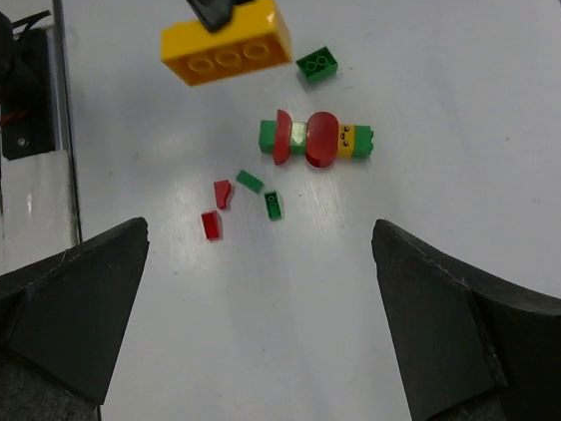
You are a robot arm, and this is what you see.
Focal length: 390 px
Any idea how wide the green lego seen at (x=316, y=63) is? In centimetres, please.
4.7 centimetres
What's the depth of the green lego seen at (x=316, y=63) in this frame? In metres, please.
0.516 metres
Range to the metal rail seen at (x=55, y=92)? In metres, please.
0.552 metres
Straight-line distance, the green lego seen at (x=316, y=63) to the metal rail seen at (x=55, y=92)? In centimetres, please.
37.0 centimetres
